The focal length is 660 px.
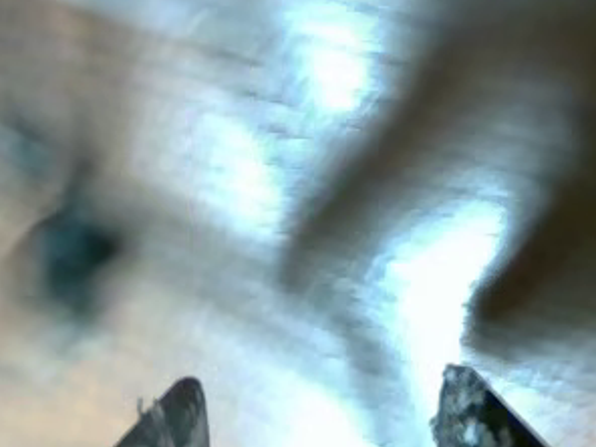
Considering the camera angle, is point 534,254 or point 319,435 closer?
point 534,254

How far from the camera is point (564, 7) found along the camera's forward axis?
0.229 feet

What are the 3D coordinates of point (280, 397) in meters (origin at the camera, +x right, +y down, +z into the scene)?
(-0.003, 0.032, 0.123)

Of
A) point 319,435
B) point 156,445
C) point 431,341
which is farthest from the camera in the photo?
point 319,435

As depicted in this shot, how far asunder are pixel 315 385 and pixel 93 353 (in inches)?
1.97

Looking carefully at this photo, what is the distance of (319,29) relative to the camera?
0.082 m

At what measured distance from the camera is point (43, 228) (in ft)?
0.401

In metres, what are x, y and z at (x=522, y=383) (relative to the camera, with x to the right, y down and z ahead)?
(0.034, 0.024, 0.100)

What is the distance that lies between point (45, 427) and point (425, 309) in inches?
4.35

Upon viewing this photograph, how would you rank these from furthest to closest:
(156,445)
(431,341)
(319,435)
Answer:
(319,435) > (431,341) > (156,445)

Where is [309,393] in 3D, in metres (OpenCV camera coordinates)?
(0.002, 0.031, 0.119)

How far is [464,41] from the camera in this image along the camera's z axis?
0.076 m

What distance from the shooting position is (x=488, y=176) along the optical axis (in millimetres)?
84

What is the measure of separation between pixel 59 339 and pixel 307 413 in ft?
0.184

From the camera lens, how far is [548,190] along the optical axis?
0.082m

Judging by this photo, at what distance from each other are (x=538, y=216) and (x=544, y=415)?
36mm

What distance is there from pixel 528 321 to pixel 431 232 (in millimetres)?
19

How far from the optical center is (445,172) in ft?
0.281

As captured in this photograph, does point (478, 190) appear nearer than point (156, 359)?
Yes

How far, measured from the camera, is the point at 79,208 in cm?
11.6

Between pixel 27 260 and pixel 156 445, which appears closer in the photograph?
pixel 156 445

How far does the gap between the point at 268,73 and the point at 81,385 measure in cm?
9.3

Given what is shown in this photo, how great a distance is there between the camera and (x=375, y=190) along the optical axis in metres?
0.091
